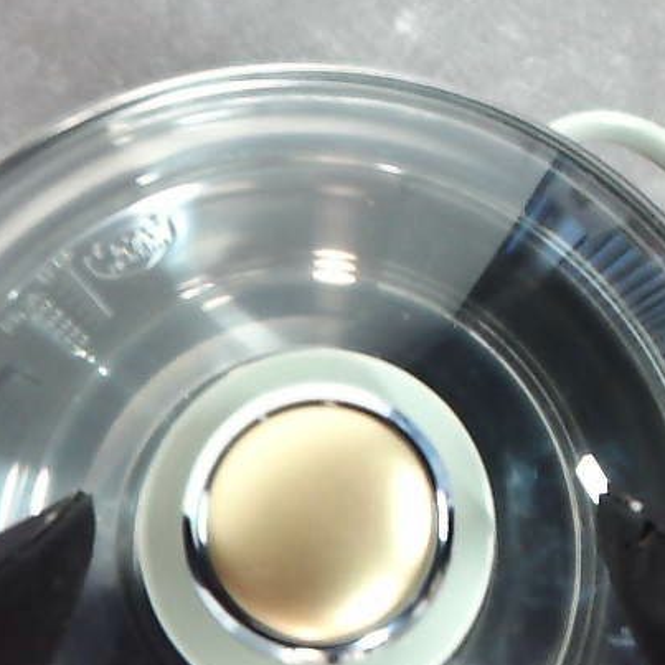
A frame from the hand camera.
> To get the tool pointing straight at the lid at pixel <238, 253>, which way do I go and by how much?
You'd go 34 mm to the left and 22 mm up.
> What forward distance along the tool axis separates the fingertips from the lid at pixel <238, 253>?
Looks like 115 mm.
> How far is the round knob at pixel <322, 512> laterally from where the fingertips are?
4 mm to the left, approximately.
